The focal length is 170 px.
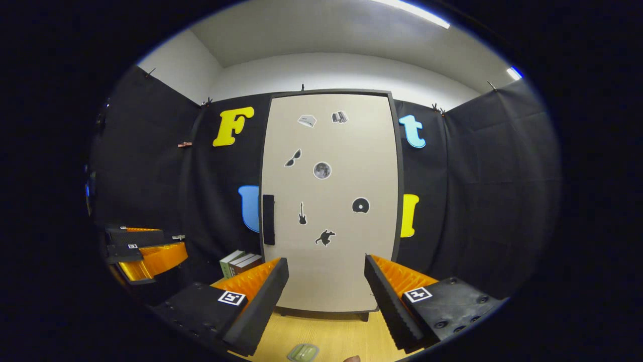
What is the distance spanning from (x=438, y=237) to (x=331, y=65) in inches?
71.07

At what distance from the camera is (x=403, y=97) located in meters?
1.126

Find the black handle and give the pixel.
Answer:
(268,219)

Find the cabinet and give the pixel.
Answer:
(329, 271)

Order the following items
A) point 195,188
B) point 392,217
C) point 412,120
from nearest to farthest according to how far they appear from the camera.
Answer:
point 392,217 → point 195,188 → point 412,120

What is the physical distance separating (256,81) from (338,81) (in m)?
0.656

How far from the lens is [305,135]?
1.387ft

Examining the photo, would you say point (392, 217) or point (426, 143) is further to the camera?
point (426, 143)

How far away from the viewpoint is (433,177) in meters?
0.988

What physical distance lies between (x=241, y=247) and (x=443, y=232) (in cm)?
137.7

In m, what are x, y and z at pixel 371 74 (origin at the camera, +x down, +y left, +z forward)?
(-1.186, -0.472, 1.133)

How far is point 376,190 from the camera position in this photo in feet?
1.293

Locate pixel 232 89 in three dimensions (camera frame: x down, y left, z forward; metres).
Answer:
(-0.811, 0.672, 0.858)

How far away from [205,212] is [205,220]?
0.064 m

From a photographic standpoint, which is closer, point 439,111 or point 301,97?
point 301,97

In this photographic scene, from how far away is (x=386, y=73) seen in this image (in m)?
1.144

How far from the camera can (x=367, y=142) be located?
40.4cm

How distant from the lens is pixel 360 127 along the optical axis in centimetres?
40.9

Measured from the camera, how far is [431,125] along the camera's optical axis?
97.7 centimetres
